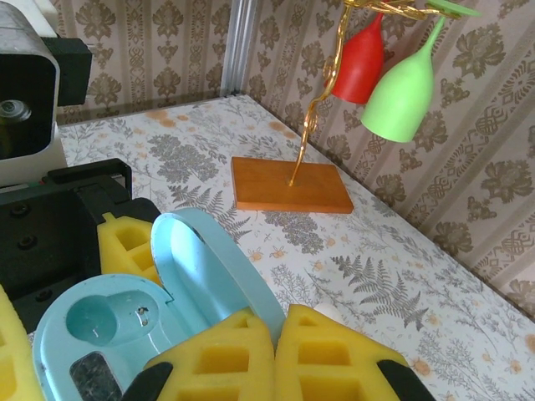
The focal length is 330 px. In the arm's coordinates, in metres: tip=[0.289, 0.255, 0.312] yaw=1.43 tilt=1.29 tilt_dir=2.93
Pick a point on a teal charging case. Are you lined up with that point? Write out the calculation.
Teal charging case: at (112, 322)
Where the gripper would land, going straight down: (274, 324)
Offset right in the image ≈ -0.048 m
Offset up in the image ≈ 0.004 m
Image right, in the arm's axes = (cos(yaw), sin(yaw)) = (cos(1.43), sin(1.43)) = (0.140, 0.990)
Image up, in the arm's axes = (-sin(yaw), cos(yaw)) = (-0.990, 0.140)
Move = offset right · image right + offset up · image up = -0.048 · (0.140, 0.990) + 0.004 · (-0.990, 0.140) = (-0.011, -0.047) m
Target = tip + move = (0.289, 0.255) + (-0.011, -0.047) = (0.278, 0.208) m
Distance to move = √((-0.011)² + (-0.047)²) = 0.048 m
Lined up (within 0.02 m)? 0.048 ≥ 0.02, so no
